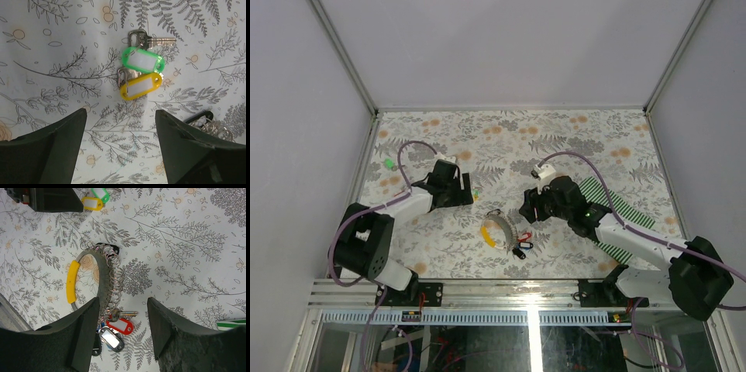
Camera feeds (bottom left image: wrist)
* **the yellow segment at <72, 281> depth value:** 28.2 cm
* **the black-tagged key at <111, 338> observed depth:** 25.0 cm
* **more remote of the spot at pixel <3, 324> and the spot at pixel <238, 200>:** The spot at pixel <3, 324>
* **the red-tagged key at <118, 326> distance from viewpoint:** 24.9 cm
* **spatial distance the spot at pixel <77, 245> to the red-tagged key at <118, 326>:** 17.0 cm
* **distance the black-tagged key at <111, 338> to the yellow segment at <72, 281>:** 12.6 cm
